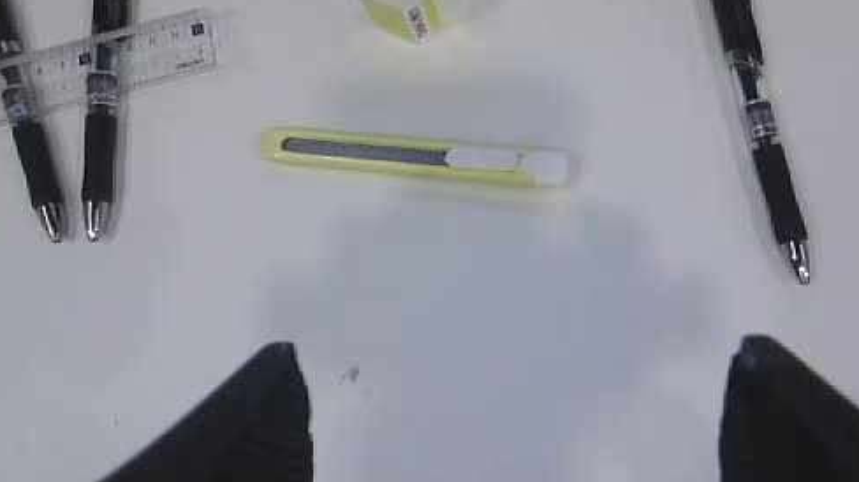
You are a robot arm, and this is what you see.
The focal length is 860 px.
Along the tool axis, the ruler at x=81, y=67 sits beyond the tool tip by two hundred sixty-three millimetres.
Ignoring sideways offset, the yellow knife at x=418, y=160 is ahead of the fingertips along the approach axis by two hundred twenty-one millimetres.
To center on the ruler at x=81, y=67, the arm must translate left.
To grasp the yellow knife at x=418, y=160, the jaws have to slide left.
